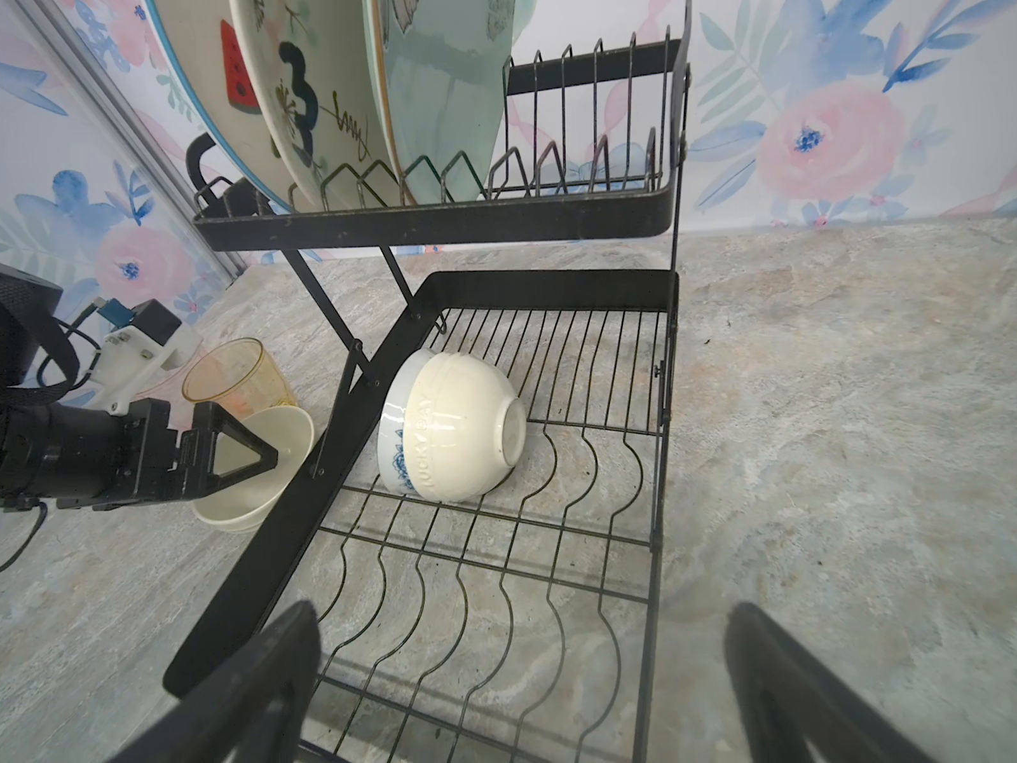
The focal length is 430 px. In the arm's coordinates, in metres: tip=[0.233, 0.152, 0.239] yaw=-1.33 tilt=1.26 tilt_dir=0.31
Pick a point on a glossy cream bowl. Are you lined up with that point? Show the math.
Glossy cream bowl: pixel (464, 419)
Where the gripper would land, going straight down: (602, 758)
Offset right in the image ≈ -0.064 m
Offset up in the image ≈ 0.160 m
Image right, in the arm's axes = (cos(yaw), sin(yaw)) = (cos(-1.33), sin(-1.33)) = (0.238, -0.971)
Image up, in the arm's axes = (-sin(yaw), cos(yaw)) = (0.971, 0.238)
Move = offset right × image right + offset up × image up = -0.064 × (0.238, -0.971) + 0.160 × (0.971, 0.238) = (0.140, 0.100) m
Target = tip + move = (0.233, 0.152) + (0.140, 0.100) = (0.373, 0.252) m
Distance to move = √(0.140² + 0.100²) = 0.172 m
Lined up (within 0.02 m)? 0.172 ≥ 0.02, so no
